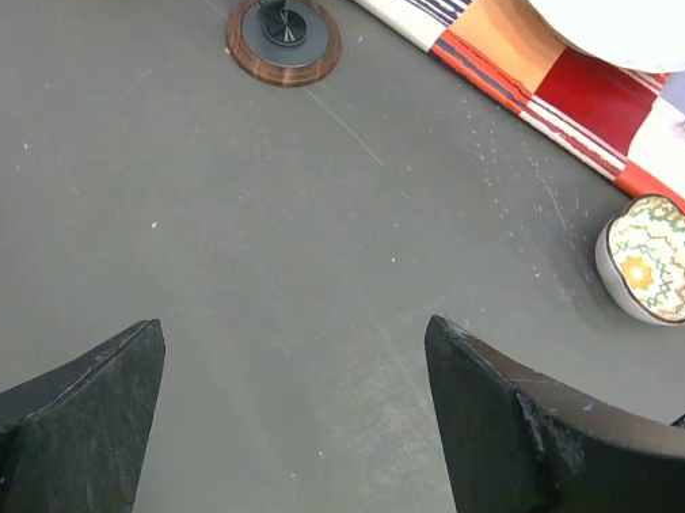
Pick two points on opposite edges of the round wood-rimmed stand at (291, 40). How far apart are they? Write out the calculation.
Actual size ≈ 9.4 cm
Edges: (227, 42), (341, 39)
Size in pixels = √((341 − 227)² + (42 − 39)²) = 114 px
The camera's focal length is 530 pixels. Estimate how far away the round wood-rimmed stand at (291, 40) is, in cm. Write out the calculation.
Distance = focal length × actual size / size in pixels = 530 × 9.4 / 114 = 43.7 cm
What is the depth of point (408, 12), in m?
0.44
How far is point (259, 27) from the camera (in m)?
0.42
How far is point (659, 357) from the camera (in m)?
0.39
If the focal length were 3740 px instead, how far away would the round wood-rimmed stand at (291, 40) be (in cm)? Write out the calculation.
Distance = focal length × actual size / size in pixels = 3740 × 9.4 / 114 = 308.4 cm
